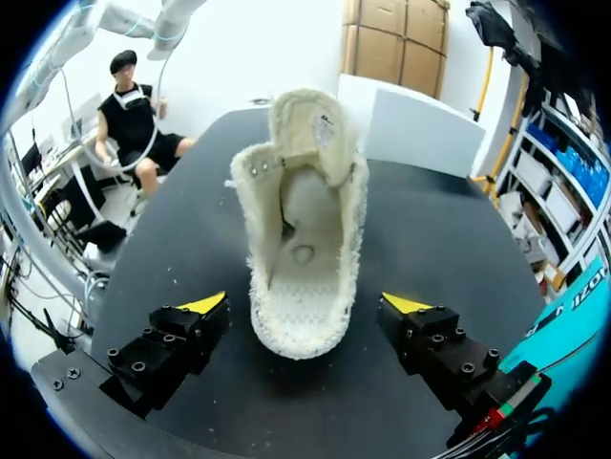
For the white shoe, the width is 7.9cm.
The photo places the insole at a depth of 17.0cm.
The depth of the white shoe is 20.4cm.
